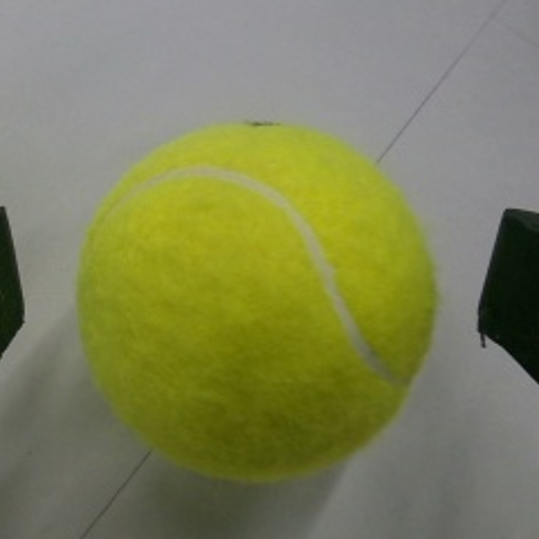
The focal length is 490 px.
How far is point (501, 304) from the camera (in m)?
0.086
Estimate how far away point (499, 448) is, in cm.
12.5
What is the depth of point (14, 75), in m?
0.142
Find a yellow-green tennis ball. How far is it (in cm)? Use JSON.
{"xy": [257, 277], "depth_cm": 6.4}
